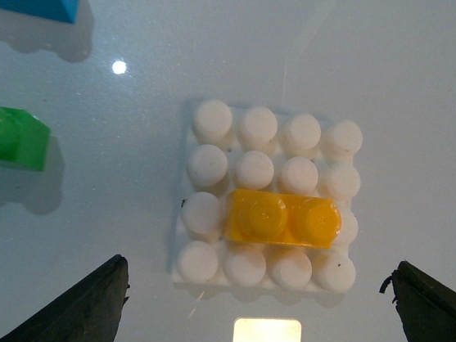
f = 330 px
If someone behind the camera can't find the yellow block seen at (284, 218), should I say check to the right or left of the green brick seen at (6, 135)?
Right

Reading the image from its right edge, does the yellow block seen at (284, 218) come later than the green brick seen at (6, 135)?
No

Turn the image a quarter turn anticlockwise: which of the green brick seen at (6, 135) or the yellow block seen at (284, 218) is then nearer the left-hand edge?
The green brick

